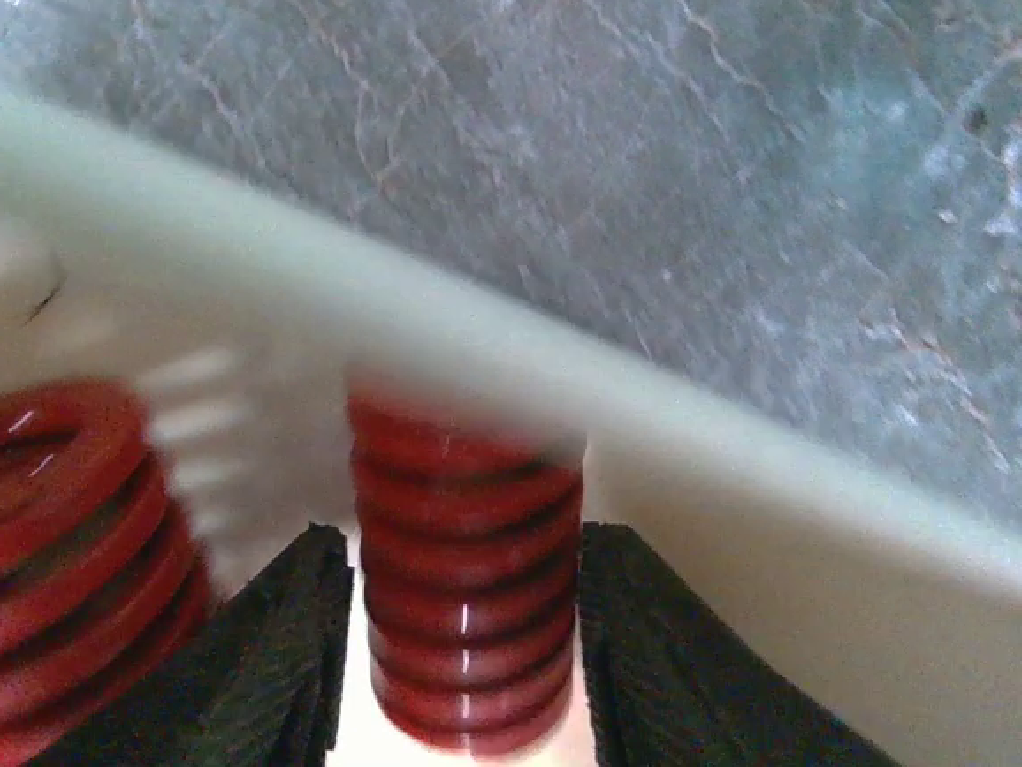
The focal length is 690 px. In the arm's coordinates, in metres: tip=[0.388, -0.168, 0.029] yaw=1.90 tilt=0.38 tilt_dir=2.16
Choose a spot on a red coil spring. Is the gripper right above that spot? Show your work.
Red coil spring: pixel (50, 580)
Where the gripper would land: (472, 592)
Gap right in the image: about -0.047 m
Gap up in the image: about 0.021 m
Image right, in the arm's axes = (cos(yaw), sin(yaw)) = (cos(1.90), sin(1.90)) = (-0.323, 0.946)
Image up, in the arm's axes = (-sin(yaw), cos(yaw)) = (-0.946, -0.323)
Move = gap right * image right + gap up * image up = -0.047 * (-0.323, 0.946) + 0.021 * (-0.946, -0.323) = (-0.005, -0.051) m
New position = tip + move = (0.388, -0.168) + (-0.005, -0.051) = (0.383, -0.219) m
Distance to move = sqrt((-0.005)^2 + (-0.051)^2) = 0.051 m
Lined up (within 0.02 m)? 0.051 >= 0.02, so no
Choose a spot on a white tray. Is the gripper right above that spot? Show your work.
White tray: pixel (211, 294)
Where the gripper would land: (472, 592)
Gap right in the image: about -0.028 m
Gap up in the image: about 0.041 m
Image right, in the arm's axes = (cos(yaw), sin(yaw)) = (cos(1.90), sin(1.90)) = (-0.323, 0.946)
Image up, in the arm's axes = (-sin(yaw), cos(yaw)) = (-0.946, -0.323)
Move = gap right * image right + gap up * image up = -0.028 * (-0.323, 0.946) + 0.041 * (-0.946, -0.323) = (-0.030, -0.040) m
New position = tip + move = (0.388, -0.168) + (-0.030, -0.040) = (0.358, -0.208) m
Distance to move = sqrt((-0.030)^2 + (-0.040)^2) = 0.050 m
Lined up (within 0.02 m)? 0.050 >= 0.02, so no
